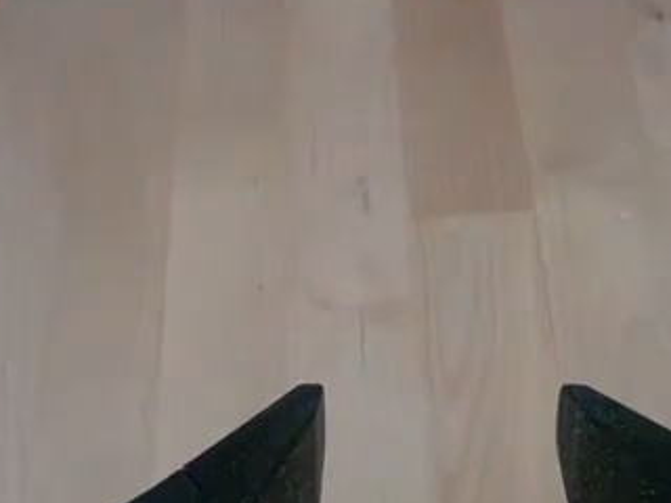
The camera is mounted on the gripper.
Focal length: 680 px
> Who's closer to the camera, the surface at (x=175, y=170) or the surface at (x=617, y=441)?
the surface at (x=617, y=441)
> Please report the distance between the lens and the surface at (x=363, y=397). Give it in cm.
approx. 23.6 cm
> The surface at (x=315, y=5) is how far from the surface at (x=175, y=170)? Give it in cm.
approx. 10.1 cm
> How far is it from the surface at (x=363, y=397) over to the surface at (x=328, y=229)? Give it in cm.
approx. 6.8 cm
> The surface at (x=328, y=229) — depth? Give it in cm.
approx. 26.7 cm
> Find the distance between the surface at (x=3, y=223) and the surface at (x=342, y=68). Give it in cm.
approx. 15.7 cm
